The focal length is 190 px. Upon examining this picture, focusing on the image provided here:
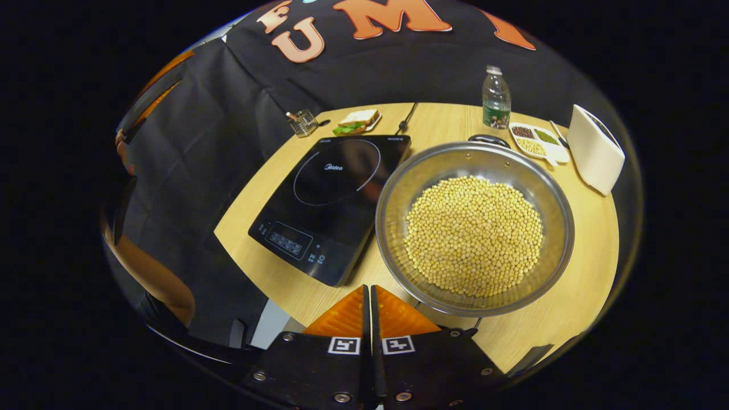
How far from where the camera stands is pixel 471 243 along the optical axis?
0.202 meters

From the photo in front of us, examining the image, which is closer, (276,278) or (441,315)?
(441,315)

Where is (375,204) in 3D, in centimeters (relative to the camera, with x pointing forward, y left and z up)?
(25.0, -1.3, 0.8)

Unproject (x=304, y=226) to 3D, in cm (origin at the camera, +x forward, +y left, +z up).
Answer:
(25.9, 9.1, -2.9)

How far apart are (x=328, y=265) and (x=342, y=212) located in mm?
88

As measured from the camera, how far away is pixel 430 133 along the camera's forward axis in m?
0.405

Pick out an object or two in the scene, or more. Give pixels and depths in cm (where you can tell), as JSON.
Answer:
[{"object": "bare forearm", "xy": [151, 273]}, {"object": "dark handle", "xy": [488, 138], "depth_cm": 25.0}, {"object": "small plate", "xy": [373, 124], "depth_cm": 48.0}, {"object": "cable", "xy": [404, 123]}, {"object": "white toaster", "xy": [595, 149]}, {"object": "glass holder", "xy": [303, 122]}]

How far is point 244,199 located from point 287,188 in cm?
24.0

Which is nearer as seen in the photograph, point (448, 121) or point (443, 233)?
point (443, 233)

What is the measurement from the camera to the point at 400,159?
11.51 inches

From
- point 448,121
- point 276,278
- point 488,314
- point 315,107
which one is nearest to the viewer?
point 488,314

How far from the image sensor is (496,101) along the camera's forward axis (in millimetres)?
211

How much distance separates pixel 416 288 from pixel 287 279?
21.3cm

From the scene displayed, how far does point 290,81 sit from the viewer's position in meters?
0.655

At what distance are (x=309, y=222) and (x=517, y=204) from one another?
31.3cm

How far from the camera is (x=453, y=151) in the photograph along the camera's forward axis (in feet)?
0.780

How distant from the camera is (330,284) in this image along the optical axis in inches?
7.68

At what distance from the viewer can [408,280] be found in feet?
0.520
